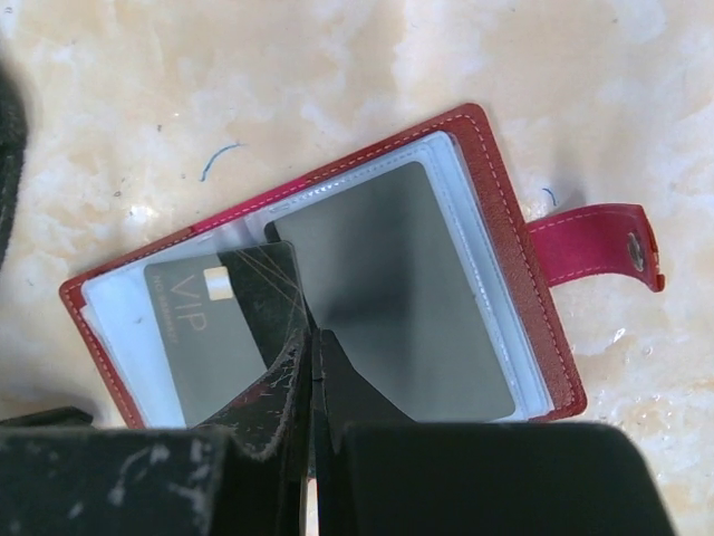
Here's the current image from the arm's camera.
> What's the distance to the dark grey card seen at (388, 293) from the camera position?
15.2 cm
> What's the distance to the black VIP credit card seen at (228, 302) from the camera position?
16.2 cm
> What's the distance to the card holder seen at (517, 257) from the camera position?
14.5 cm
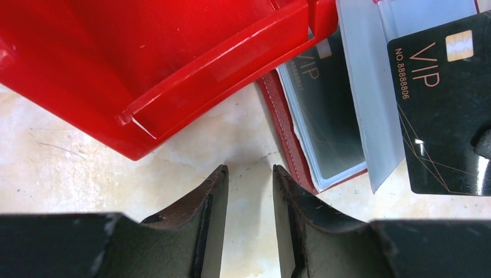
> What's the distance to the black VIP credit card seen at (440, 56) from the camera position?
11.2 cm
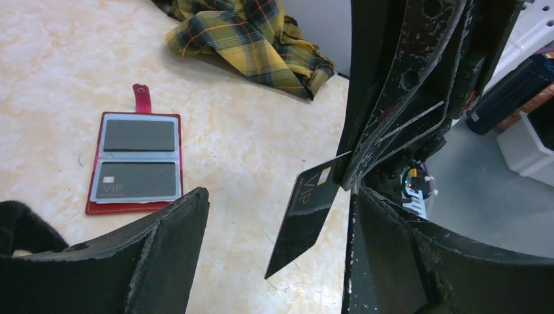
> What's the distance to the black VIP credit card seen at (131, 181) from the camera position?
34.0 cm
